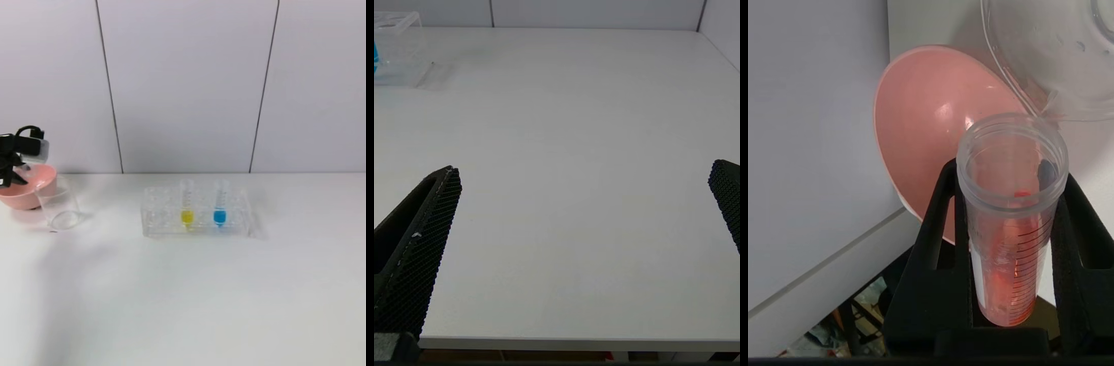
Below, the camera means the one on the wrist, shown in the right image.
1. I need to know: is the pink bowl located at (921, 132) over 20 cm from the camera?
yes
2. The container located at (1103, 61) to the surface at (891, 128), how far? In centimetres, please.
16.0 cm
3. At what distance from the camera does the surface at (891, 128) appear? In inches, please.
10.4 in
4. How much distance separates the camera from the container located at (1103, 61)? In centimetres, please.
19.3 cm
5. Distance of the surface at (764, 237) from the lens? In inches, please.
12.4 in
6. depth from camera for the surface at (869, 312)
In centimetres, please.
156.0 cm
